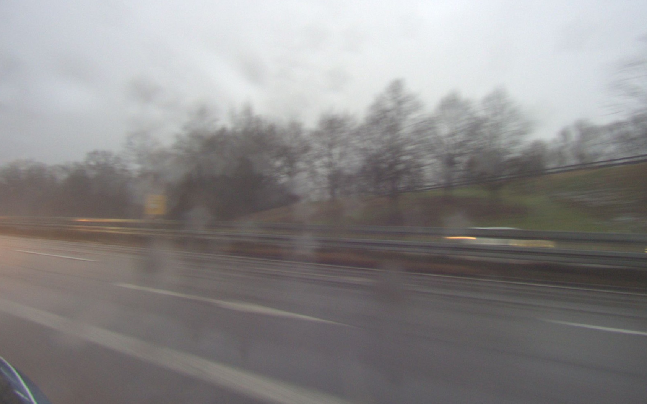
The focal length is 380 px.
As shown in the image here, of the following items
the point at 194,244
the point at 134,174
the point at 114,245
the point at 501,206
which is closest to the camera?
the point at 194,244

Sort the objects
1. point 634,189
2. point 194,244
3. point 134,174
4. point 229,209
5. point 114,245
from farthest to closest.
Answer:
point 229,209
point 134,174
point 634,189
point 114,245
point 194,244

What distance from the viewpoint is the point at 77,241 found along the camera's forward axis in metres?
20.6

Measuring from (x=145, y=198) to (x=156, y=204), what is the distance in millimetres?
1734

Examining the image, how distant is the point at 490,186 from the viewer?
37.3 m

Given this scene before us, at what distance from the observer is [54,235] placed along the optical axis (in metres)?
25.7

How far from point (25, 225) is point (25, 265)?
2037 cm

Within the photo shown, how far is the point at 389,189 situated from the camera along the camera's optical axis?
37.1 metres

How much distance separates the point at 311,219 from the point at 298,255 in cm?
3291

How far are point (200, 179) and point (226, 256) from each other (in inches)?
1378

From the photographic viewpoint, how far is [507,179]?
36.2 meters

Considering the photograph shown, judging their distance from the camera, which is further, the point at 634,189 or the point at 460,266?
the point at 634,189

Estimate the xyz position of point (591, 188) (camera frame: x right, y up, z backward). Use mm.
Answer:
(26242, 1288, -37027)

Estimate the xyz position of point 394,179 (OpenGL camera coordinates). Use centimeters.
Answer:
(703, 222, -3763)

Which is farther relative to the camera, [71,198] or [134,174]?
[71,198]

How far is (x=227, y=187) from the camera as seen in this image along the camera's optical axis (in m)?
47.3

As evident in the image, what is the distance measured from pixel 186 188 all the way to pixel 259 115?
48412mm

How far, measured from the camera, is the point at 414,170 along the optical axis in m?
38.0

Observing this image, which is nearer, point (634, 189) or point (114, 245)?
point (114, 245)

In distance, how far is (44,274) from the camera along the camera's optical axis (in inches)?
357

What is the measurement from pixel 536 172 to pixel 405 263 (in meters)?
29.5

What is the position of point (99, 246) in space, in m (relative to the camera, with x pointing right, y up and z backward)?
(-10.88, -2.09, -18.72)

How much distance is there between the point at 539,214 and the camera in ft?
116
